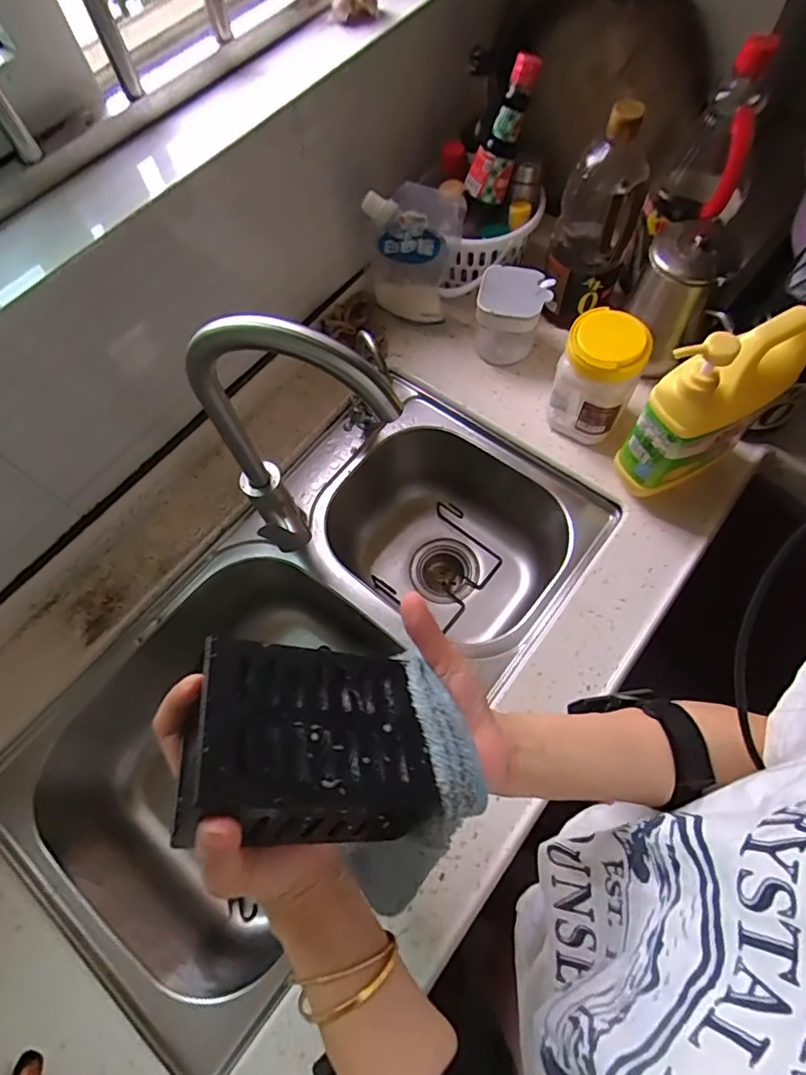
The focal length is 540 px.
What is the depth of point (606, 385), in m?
0.623
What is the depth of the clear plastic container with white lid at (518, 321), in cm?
73.5
